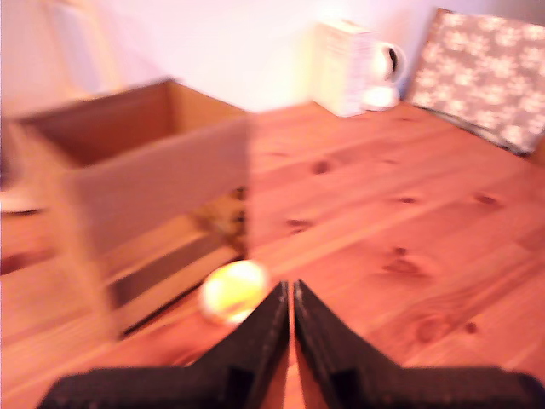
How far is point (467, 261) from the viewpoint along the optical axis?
42.9 cm

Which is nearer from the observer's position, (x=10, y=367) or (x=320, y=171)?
(x=10, y=367)

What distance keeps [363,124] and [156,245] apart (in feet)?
1.505

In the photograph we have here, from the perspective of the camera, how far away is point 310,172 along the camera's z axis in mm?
564

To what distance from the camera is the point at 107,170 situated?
0.244 meters

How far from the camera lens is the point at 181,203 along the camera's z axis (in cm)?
30.7

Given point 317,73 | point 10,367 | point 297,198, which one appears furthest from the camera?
point 317,73

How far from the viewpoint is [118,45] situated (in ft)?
1.795

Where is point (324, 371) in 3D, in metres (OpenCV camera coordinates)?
(0.010, 0.032, 0.077)

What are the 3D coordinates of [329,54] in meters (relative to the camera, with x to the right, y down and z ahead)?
(0.097, -0.273, 0.684)

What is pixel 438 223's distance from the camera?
0.479 meters

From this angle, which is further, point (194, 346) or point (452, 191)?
point (452, 191)

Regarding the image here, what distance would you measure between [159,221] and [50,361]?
5.93 inches

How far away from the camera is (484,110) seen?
2.184ft

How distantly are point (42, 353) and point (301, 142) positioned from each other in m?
0.454

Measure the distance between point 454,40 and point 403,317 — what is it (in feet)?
1.788

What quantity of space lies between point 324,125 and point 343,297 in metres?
0.390

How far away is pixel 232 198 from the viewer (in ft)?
1.155

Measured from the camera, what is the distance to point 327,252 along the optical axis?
431 millimetres

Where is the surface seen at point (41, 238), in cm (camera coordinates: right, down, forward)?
(-26.2, 3.4, 43.4)

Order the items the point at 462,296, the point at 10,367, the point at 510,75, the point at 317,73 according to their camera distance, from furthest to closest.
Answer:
the point at 317,73
the point at 510,75
the point at 462,296
the point at 10,367

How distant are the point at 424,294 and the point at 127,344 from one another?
0.285 metres

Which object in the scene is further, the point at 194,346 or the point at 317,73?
the point at 317,73
